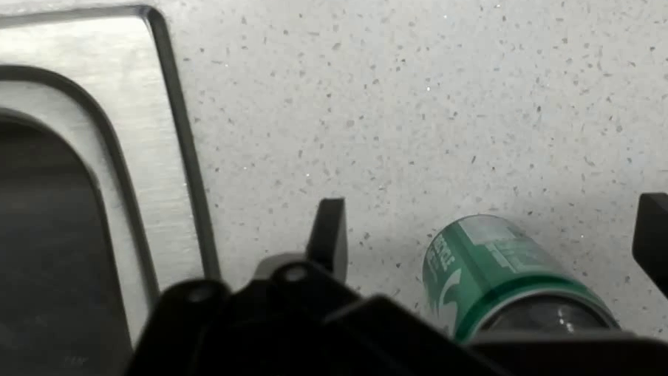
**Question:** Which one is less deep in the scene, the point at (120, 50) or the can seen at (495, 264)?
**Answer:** That would be the can seen at (495, 264).

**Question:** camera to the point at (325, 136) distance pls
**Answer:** It's about 25.4 cm away.

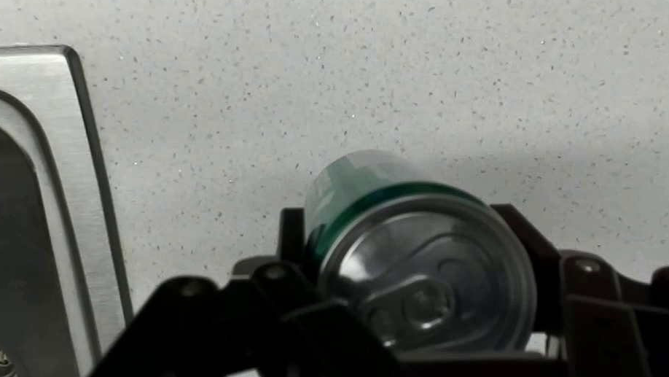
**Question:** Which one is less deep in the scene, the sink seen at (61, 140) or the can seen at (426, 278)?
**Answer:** That would be the can.

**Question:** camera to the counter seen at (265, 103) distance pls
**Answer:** It's about 34.7 cm away.

